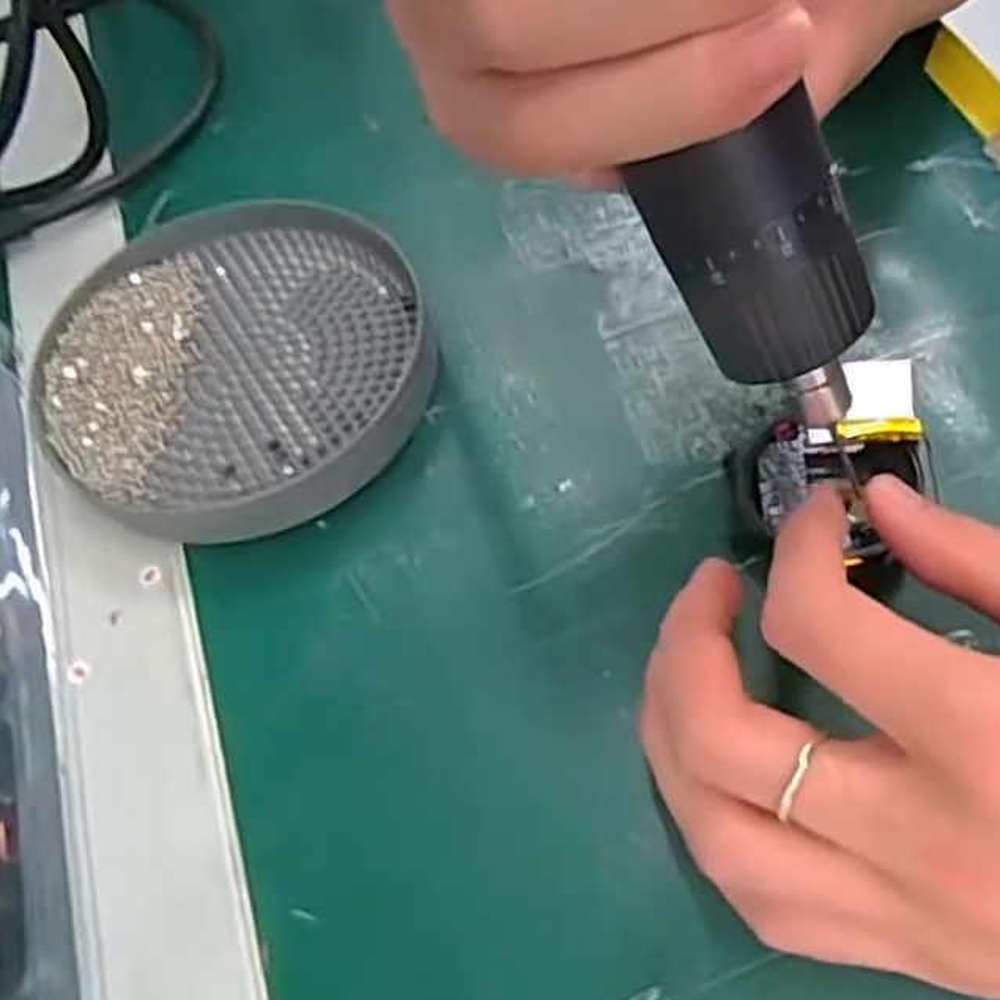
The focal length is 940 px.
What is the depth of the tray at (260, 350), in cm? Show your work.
Edges: (30, 365), (439, 365)
Physical size ≈ 12.3 cm
Apparent size = 439 − 30 = 409 px
Distance = focal length × physical size ÷ apparent size = 940 × 12.3 ÷ 409 = 28.3 cm
